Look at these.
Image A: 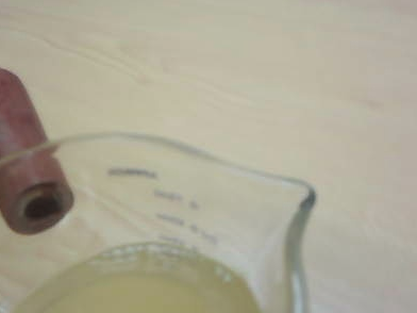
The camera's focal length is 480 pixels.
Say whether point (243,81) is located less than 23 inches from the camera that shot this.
Yep.

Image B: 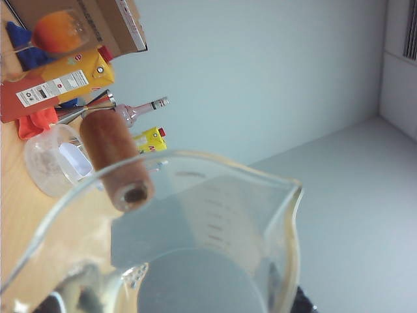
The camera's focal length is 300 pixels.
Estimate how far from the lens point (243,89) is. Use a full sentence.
In this image, the depth of point (243,89) is roughly 80.3 inches.

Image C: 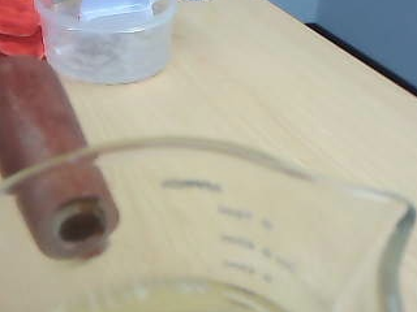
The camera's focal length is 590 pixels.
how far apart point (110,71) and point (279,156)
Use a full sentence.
The segment joining point (110,71) and point (279,156) has a length of 8.9 inches.

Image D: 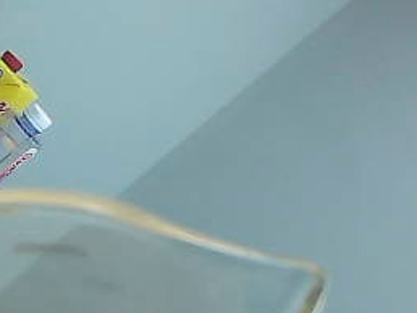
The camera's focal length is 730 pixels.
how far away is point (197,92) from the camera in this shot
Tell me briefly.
The camera sees point (197,92) at a depth of 92.9 inches.

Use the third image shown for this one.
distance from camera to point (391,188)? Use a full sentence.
From where the picture was taken, point (391,188) is about 21.3 inches away.

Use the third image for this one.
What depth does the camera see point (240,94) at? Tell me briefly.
The distance between the lens and point (240,94) is 26.2 inches.

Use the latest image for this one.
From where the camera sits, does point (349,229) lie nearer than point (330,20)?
Yep.

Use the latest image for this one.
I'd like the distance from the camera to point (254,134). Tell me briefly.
Measured from the camera, point (254,134) is 91.4 inches away.

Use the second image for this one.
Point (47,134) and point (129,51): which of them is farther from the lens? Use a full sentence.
Ranking point (47,134) and point (129,51) by depth, the farther comes out as point (129,51).

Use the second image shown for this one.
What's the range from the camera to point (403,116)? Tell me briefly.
Point (403,116) is at a depth of 88.8 inches.

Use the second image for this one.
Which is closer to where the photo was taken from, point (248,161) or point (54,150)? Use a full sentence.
Comparing point (248,161) and point (54,150), the smaller distance from the camera belongs to point (54,150).

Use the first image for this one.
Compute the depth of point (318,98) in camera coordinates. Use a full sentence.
The distance from the camera to point (318,98) comes out to 13.3 inches.

